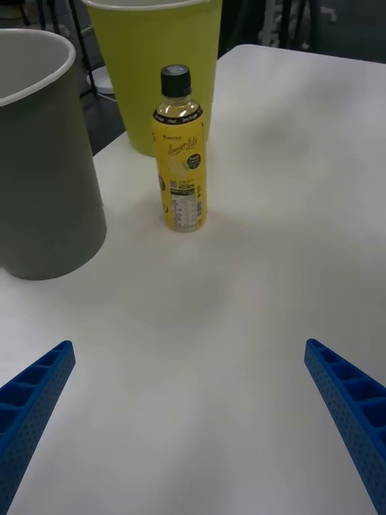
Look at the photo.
Input: What's the depth of the green bin @ (153, 72) in this frame? No need to be exact. Don't use digits.
Output: Four hundred forty-eight millimetres
Input: Could a parallel gripper set to 30 millimetres close around the plastic bottle @ (181, 154)? True or false?
Output: False
Input: Can you tell me whether the gray bin @ (39, 162) or the plastic bottle @ (181, 154) is closer to the camera?
Output: The gray bin
Input: How long is it, the plastic bottle @ (181, 154)? No need to be exact. Don't use digits.
Output: Two hundred five millimetres
